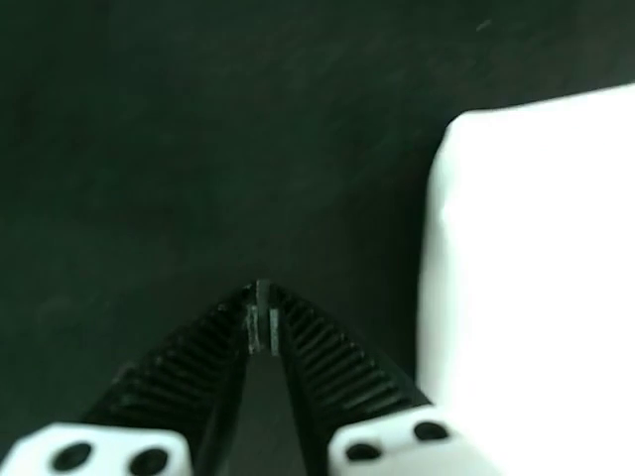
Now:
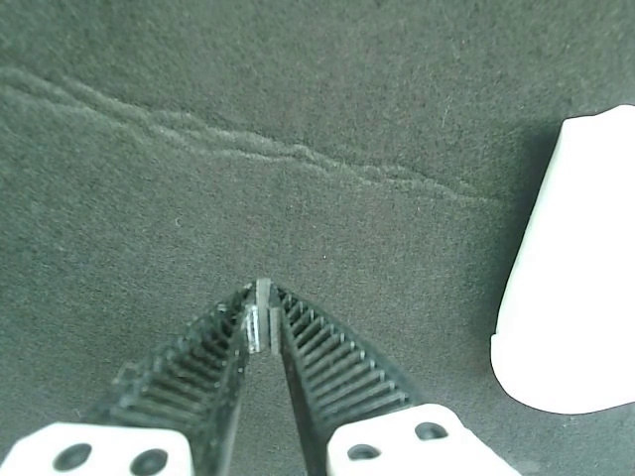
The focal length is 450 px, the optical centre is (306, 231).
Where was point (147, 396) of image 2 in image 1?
on the gripper
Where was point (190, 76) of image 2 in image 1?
out of view
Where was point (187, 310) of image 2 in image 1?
hidden
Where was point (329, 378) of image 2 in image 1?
moved
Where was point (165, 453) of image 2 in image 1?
on the gripper
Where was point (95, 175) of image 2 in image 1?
out of view
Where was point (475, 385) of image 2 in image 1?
hidden
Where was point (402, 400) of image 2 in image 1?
on the gripper
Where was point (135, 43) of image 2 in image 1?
out of view
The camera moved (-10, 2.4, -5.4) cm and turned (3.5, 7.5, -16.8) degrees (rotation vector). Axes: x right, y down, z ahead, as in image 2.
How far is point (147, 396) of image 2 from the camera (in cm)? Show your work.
In image 1: it moves with the camera, so can't triangulate
Depth by eye ≈ 8.5 cm
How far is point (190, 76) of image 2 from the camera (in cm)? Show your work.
In image 1: out of view, so can't triangulate
Depth by eye ≈ 16.3 cm
